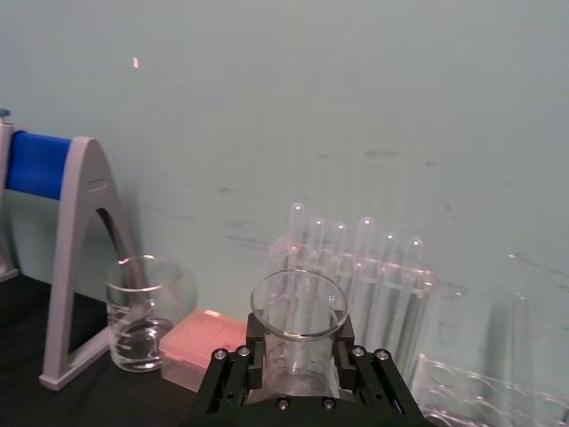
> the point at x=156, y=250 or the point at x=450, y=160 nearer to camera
the point at x=450, y=160
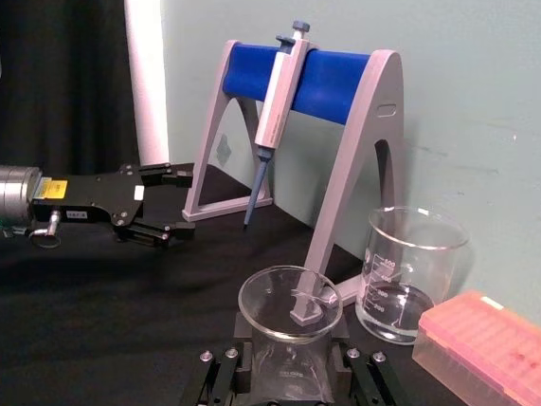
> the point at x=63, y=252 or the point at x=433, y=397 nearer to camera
the point at x=433, y=397
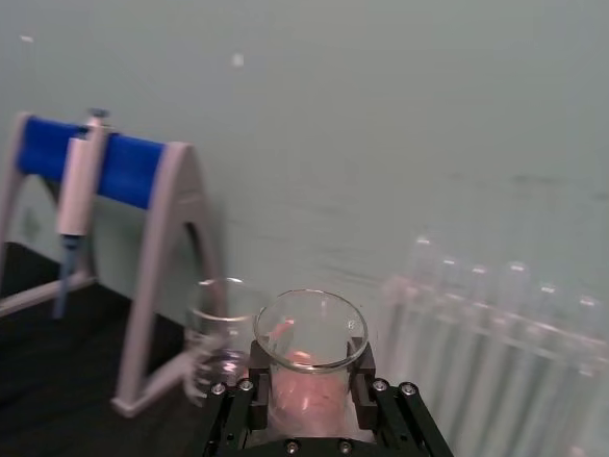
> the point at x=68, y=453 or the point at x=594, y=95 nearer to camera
the point at x=594, y=95
